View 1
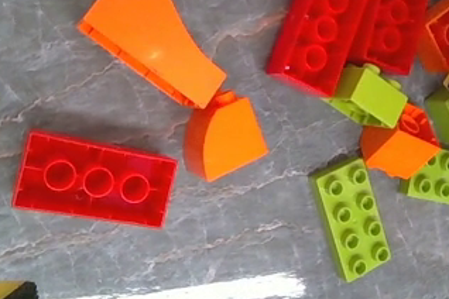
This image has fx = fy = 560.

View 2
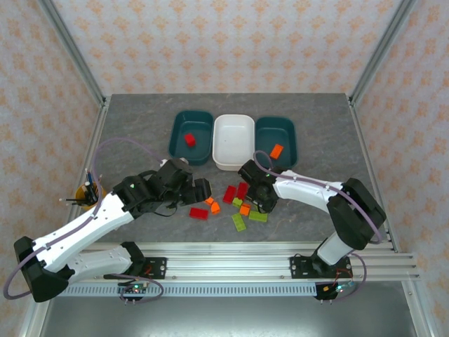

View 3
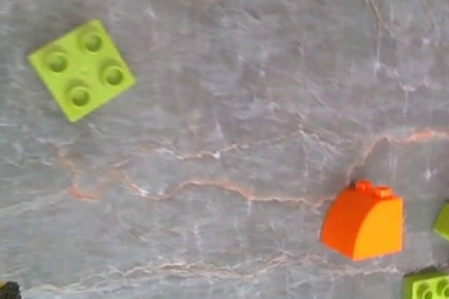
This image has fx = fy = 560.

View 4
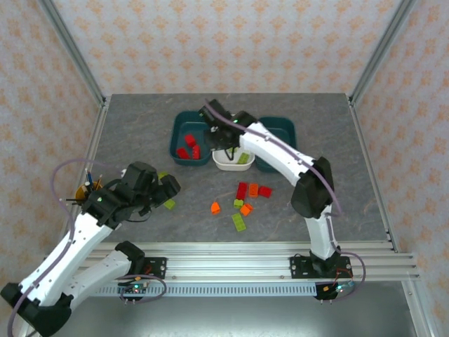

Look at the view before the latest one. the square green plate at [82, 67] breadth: 3.2 cm
